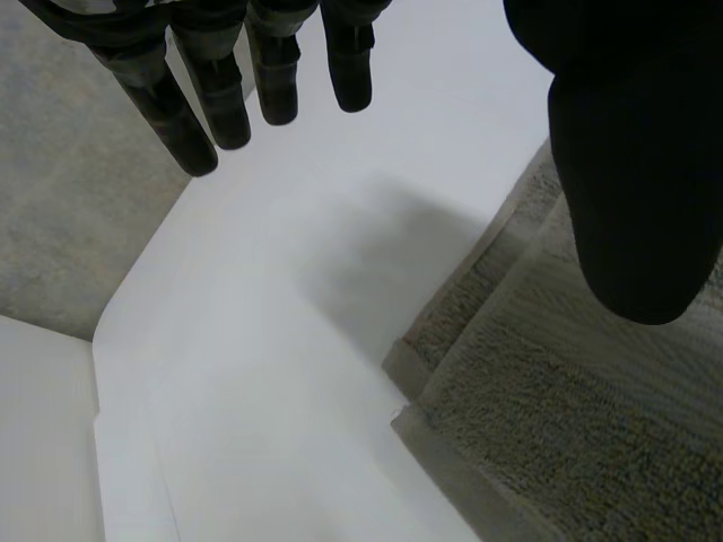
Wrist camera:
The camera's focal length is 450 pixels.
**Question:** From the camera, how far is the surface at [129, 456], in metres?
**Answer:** 0.352

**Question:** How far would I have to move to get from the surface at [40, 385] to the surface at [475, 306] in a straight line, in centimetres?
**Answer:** 44.2

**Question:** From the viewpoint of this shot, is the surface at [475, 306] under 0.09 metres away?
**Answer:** no

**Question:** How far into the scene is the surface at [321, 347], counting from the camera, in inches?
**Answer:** 10.0

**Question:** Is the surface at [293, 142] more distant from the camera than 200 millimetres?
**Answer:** yes

